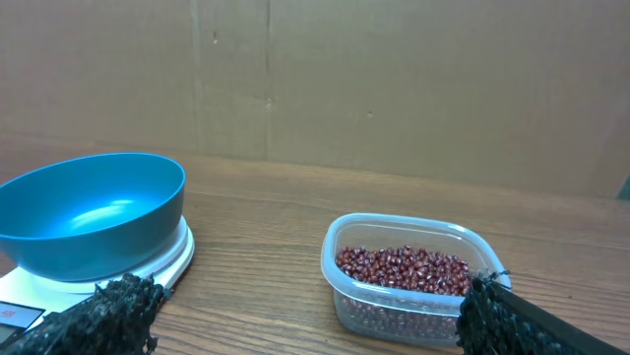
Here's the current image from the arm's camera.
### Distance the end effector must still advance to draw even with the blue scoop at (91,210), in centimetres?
24.4

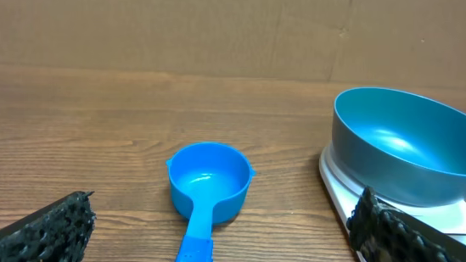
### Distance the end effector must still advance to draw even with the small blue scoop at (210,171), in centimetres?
19.2

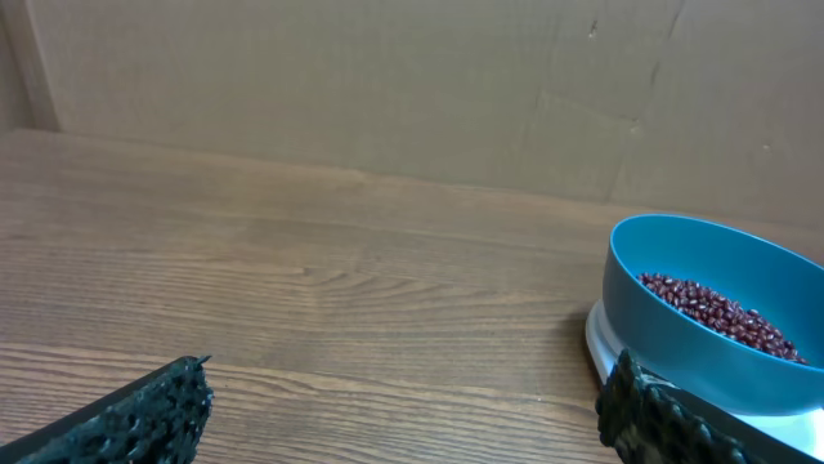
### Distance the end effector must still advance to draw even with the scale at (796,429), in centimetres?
12.1

